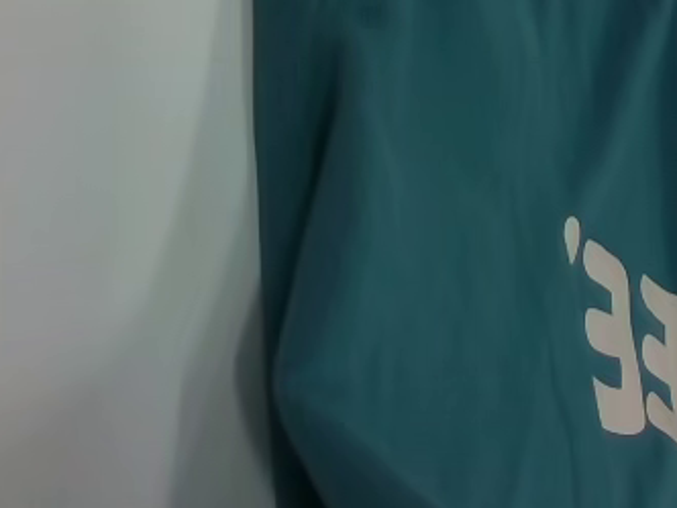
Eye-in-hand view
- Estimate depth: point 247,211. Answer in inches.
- 9in
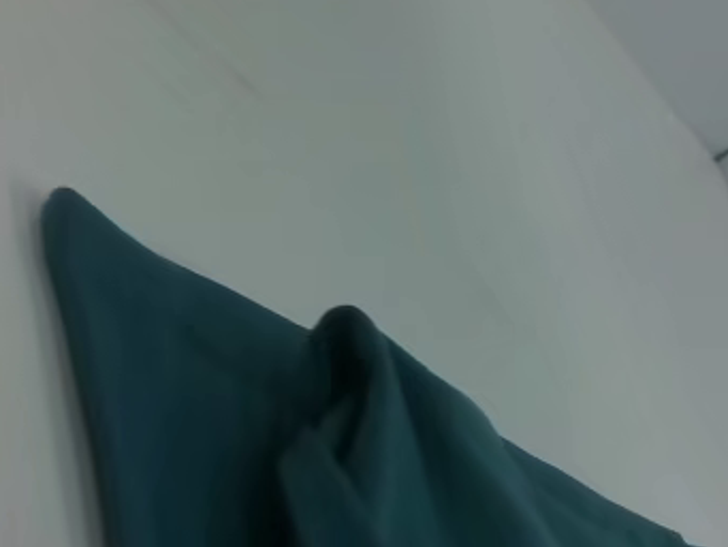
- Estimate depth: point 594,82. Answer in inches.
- 38in
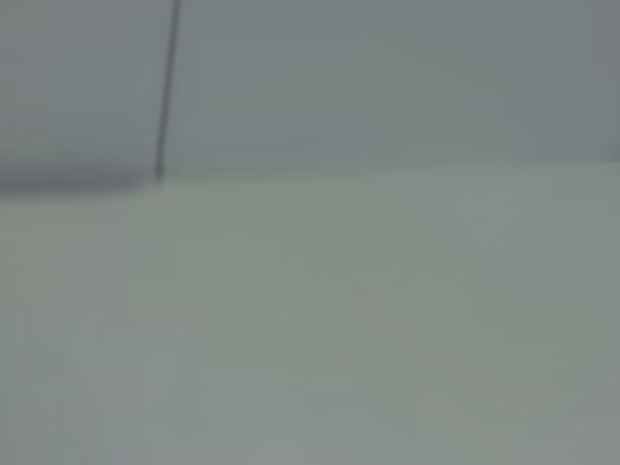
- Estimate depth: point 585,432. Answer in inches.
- 25in
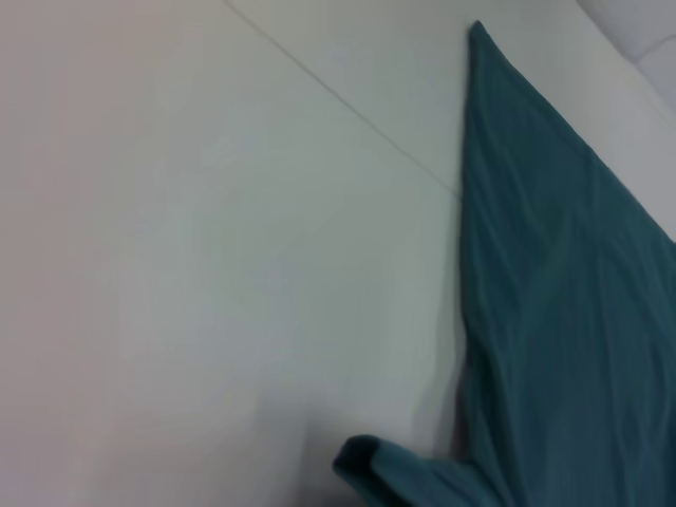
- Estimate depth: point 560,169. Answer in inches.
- 22in
